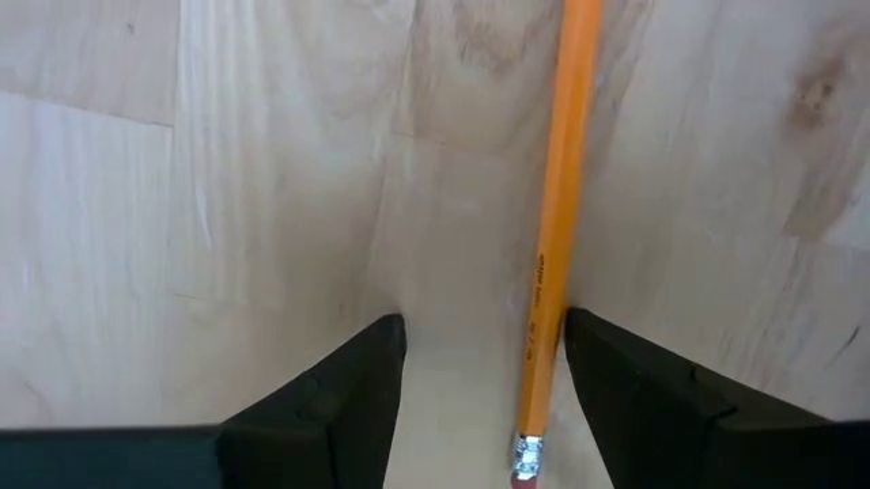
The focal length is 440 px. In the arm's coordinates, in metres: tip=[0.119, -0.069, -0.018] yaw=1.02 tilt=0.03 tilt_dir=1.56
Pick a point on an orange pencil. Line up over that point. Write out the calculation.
Orange pencil: at (551, 273)
Where the gripper would land: (479, 325)
Offset right in the picture: about 0.013 m
Offset up in the picture: about 0.020 m
Picture right, in the arm's axes = (cos(yaw), sin(yaw)) = (cos(1.02), sin(1.02)) = (0.523, 0.852)
Picture up, in the arm's axes = (-sin(yaw), cos(yaw)) = (-0.852, 0.523)
Move = offset right * picture right + offset up * picture up = 0.013 * (0.523, 0.852) + 0.020 * (-0.852, 0.523) = (-0.010, 0.022) m
New position = tip + move = (0.119, -0.069) + (-0.010, 0.022) = (0.109, -0.047) m
Distance to move = sqrt((-0.010)^2 + 0.022^2) = 0.024 m
Already lined up (within 0.02 m)? 0.024 >= 0.02, so no
